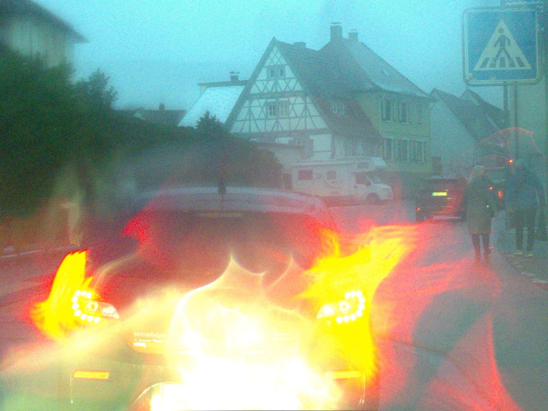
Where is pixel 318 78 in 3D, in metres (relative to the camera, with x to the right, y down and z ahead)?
(2.89, -8.28, 77.27)

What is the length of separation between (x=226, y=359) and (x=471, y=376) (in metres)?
4.27

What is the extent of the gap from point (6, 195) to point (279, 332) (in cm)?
2385

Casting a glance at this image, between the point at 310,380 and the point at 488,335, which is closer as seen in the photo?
the point at 310,380

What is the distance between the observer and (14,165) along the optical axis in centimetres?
2828

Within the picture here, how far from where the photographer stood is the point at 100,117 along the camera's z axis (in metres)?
30.4

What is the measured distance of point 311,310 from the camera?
18.3ft

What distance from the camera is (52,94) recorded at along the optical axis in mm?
29377

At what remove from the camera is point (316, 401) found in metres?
5.47

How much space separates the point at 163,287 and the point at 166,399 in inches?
21.0

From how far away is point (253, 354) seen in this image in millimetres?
5505

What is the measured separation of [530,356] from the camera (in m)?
9.89

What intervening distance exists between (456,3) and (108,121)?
63.0 ft

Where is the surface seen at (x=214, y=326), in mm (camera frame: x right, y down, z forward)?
(-278, 563, 5510)

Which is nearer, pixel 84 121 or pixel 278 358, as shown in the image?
pixel 278 358

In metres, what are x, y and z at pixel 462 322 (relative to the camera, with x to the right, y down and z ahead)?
(1.96, 1.21, 12.20)

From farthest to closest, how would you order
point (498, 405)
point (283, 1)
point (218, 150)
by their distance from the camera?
point (218, 150) → point (498, 405) → point (283, 1)

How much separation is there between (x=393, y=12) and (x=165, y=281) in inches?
294

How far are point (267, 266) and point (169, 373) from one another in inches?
27.0

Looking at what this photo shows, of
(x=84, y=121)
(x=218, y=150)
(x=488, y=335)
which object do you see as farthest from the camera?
(x=218, y=150)

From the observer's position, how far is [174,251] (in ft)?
18.4

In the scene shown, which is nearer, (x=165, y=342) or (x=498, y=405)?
(x=165, y=342)

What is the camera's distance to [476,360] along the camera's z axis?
990cm
